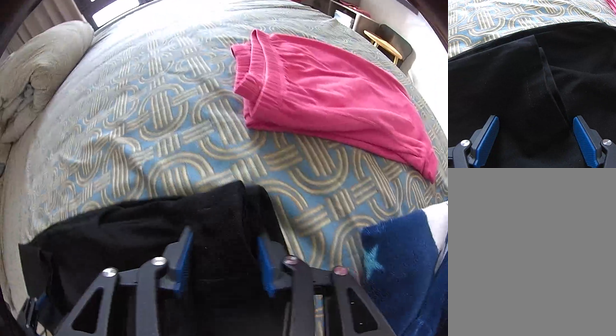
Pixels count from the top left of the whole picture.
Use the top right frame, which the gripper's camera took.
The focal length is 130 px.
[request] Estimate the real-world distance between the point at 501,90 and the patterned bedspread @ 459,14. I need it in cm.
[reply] approximately 21.9 centimeters
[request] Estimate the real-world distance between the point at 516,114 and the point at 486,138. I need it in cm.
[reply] approximately 4.5 centimeters
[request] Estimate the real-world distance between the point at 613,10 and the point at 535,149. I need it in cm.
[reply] approximately 41.2 centimeters
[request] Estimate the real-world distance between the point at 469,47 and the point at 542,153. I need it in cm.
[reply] approximately 17.2 centimeters
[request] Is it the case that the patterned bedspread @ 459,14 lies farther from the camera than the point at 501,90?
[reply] yes
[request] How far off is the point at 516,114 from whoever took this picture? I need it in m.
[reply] approximately 0.119 meters
